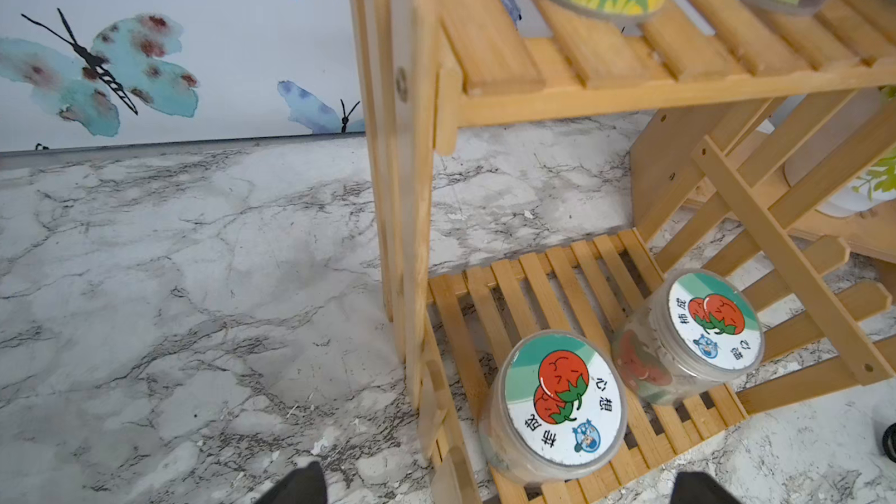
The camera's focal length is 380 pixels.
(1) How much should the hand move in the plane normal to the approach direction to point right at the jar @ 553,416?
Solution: The gripper should go 0.033 metres right and 0.082 metres down.
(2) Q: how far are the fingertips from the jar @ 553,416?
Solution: I'd put it at 0.134 metres.
